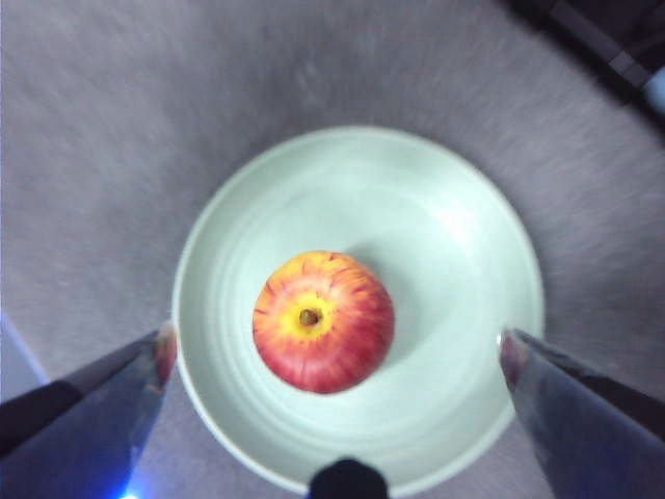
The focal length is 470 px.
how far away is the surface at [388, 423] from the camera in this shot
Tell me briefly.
259 millimeters from the camera.
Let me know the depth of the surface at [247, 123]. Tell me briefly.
Maybe 303 millimeters.
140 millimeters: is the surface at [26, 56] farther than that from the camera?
Yes
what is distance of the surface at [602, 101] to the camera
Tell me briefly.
The surface at [602, 101] sits about 289 millimeters away.
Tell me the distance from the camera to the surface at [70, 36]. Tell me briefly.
Somewhere near 324 millimeters.
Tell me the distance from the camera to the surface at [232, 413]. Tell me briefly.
Maybe 253 millimeters.
